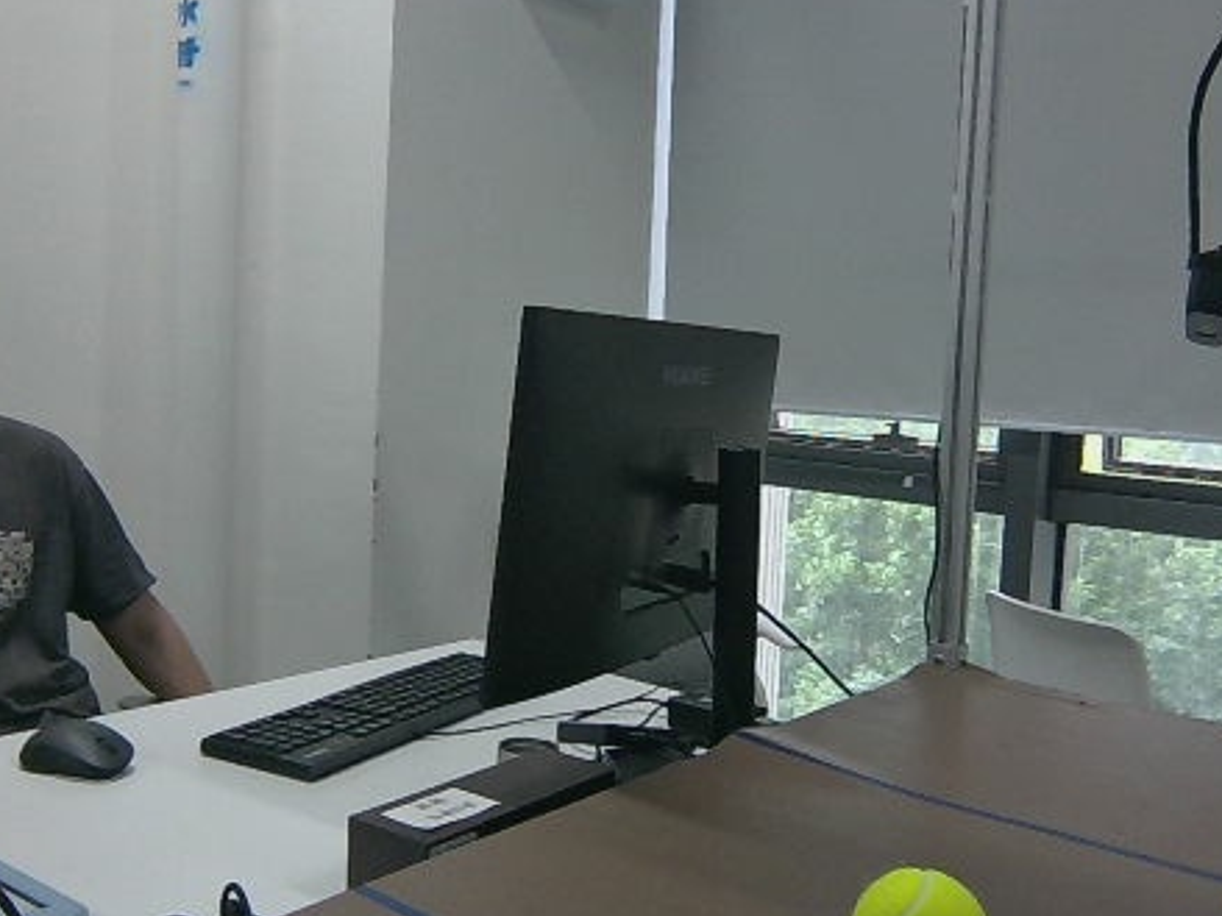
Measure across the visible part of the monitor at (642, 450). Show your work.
True span: about 31.7 cm
Endpoints: (619, 670), (657, 321)
Span in pixels = sqrt((657 - 619)^2 + (670 - 321)^2) = 351 px
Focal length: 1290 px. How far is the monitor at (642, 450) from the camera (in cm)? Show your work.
Depth = focal length * true span / span in pixels = 1290 * 31.7 / 351 = 116.5 cm
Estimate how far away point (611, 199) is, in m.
2.826
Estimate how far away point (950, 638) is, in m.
1.341
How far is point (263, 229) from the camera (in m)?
2.463
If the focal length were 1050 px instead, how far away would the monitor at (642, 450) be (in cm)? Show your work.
Depth = focal length * true span / span in pixels = 1050 * 31.7 / 351 = 94.8 cm
